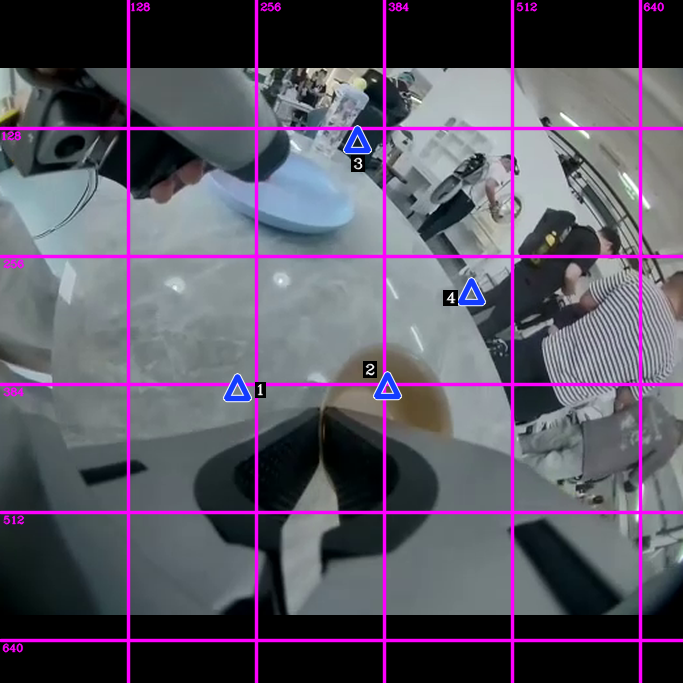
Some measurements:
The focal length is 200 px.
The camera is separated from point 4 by 2871 millimeters.
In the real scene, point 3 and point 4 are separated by 2857 millimeters, point to point.
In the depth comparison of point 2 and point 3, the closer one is point 2.
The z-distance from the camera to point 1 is 143 millimeters.
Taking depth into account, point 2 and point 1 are 116 millimeters apart.
